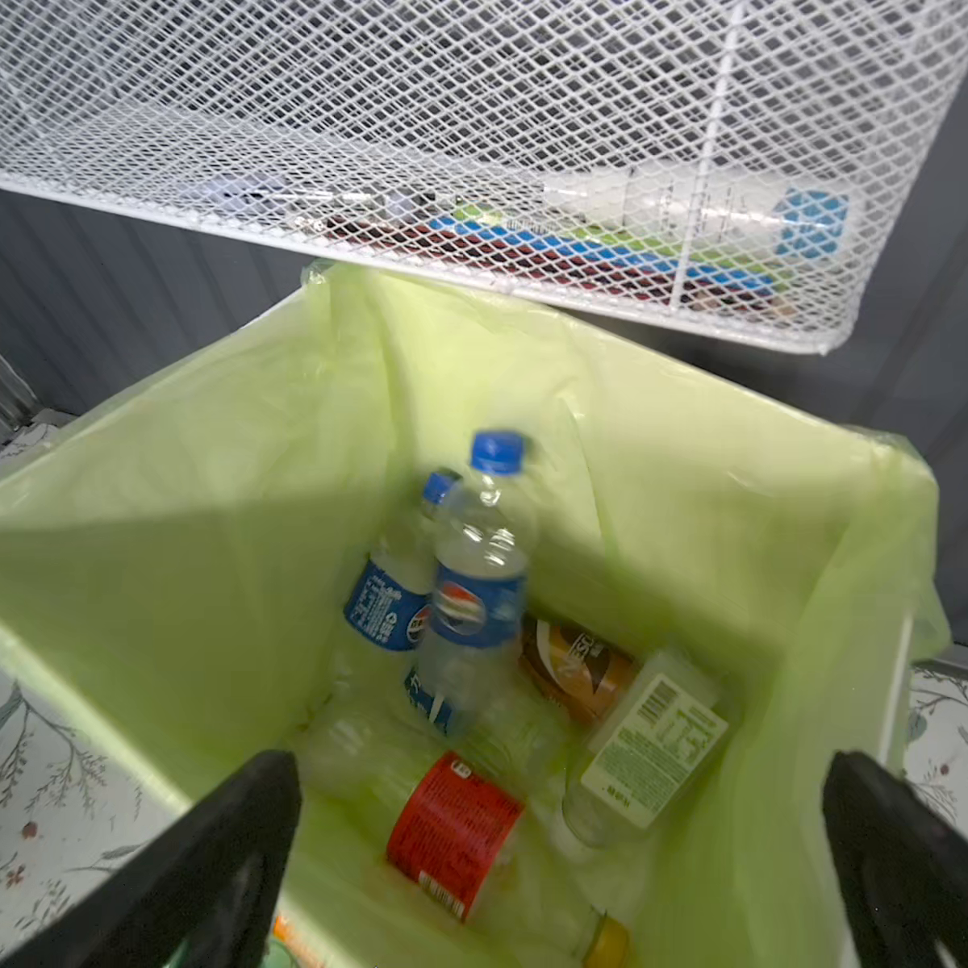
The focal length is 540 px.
How long is the blue-labelled bottle at (x=487, y=526) please (inches)? Round it. Don't use digits.
=> eight inches
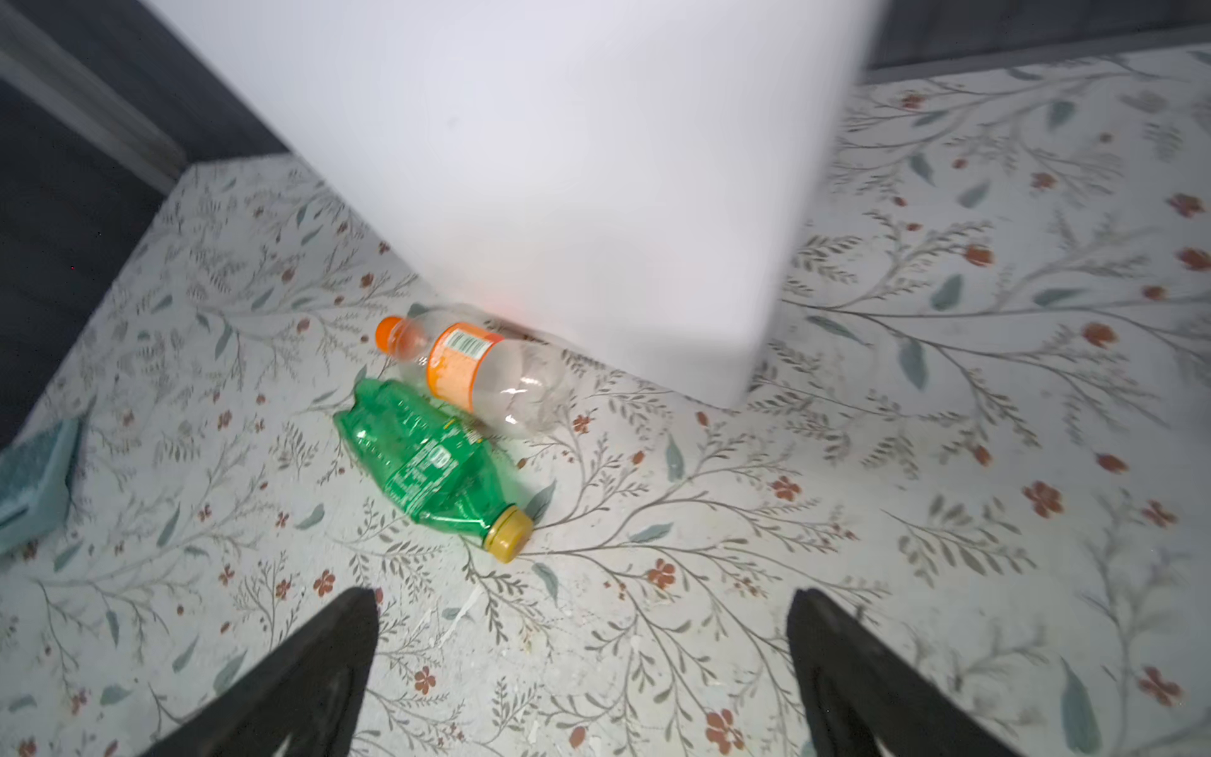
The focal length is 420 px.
How long is the green bottle at (x=426, y=461) please (inches)? Round it. Don't use digits.
=> six inches
